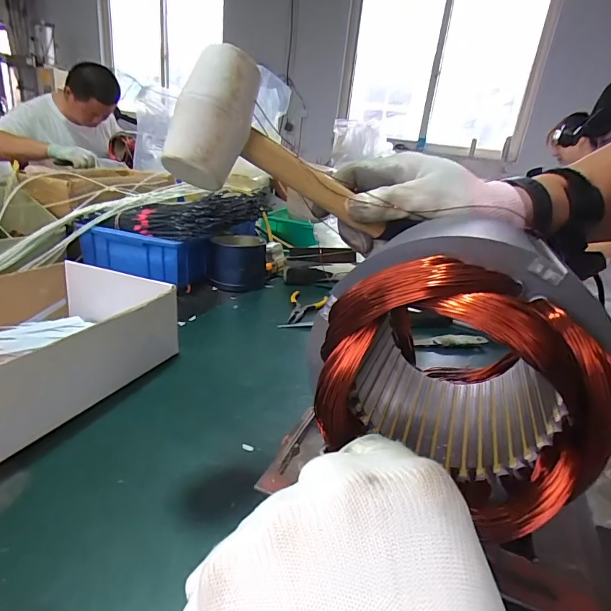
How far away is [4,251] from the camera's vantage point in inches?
23.13

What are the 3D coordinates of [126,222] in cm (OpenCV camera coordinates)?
(-29.5, -13.7, 67.0)

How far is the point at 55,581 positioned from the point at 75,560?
0.01 metres

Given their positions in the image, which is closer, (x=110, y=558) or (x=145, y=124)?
(x=110, y=558)

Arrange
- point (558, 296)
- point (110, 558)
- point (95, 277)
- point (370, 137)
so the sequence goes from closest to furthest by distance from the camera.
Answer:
point (558, 296) → point (110, 558) → point (95, 277) → point (370, 137)

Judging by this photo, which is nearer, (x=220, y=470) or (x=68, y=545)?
(x=68, y=545)

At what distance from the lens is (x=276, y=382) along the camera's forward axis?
43.4 centimetres

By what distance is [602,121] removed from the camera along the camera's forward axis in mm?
1047

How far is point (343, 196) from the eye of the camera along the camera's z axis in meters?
0.29

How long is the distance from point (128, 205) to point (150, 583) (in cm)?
60.6

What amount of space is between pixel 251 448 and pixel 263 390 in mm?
88

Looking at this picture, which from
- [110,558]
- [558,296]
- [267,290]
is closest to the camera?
[558,296]

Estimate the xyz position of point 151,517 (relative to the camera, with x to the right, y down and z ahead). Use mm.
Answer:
(-101, 140, 269)

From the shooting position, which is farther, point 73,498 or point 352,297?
point 73,498

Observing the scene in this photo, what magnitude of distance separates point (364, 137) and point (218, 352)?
82.78 inches

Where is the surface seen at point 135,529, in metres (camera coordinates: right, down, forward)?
(-0.108, 0.143, 0.260)

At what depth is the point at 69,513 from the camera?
26.6 cm

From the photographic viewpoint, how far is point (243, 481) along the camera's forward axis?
0.30m

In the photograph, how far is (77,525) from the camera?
0.845 feet

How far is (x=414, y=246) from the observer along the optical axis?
0.653ft

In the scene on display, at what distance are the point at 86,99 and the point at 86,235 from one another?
1.38 metres

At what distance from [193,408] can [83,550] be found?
0.14 meters

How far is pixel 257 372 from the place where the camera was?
1.469 feet
